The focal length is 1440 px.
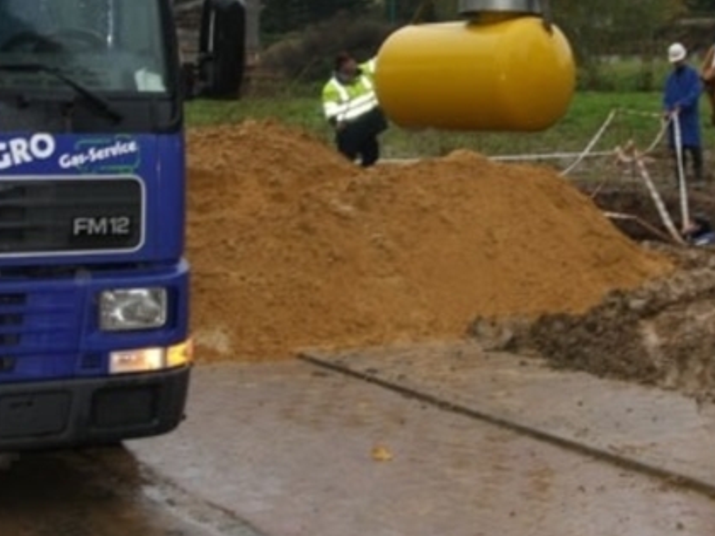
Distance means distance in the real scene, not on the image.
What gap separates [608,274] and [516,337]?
1764 mm

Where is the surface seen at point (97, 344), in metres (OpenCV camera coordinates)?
(-1.04, 0.30, 5.90)

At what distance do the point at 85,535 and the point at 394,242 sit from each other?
5.47 m

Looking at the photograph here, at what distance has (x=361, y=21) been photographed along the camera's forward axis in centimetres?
5203

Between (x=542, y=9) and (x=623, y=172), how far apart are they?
9.01 m

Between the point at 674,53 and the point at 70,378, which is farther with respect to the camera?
the point at 674,53

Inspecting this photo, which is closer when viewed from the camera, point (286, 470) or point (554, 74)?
point (286, 470)

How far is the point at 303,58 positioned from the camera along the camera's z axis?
45757mm

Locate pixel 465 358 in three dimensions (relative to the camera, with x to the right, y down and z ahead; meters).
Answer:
(0.74, 0.61, 9.77)

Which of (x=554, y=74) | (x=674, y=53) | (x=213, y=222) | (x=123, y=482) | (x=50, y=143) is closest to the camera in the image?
(x=50, y=143)

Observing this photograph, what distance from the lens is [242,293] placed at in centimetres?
1059

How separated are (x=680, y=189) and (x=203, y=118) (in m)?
18.8

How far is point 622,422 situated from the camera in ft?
25.4

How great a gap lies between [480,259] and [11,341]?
6045 mm

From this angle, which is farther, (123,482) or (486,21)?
(486,21)

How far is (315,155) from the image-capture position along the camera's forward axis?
1229 centimetres

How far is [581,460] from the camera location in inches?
281

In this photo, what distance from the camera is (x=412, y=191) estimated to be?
1177cm

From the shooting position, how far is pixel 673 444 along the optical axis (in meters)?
7.21

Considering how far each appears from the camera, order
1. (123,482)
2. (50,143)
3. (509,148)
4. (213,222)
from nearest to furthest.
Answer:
(50,143), (123,482), (213,222), (509,148)

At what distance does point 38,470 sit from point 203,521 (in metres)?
1.25

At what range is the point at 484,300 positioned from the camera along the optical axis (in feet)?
36.1

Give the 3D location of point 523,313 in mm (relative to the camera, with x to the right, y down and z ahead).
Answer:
(1259, 348, 10870)
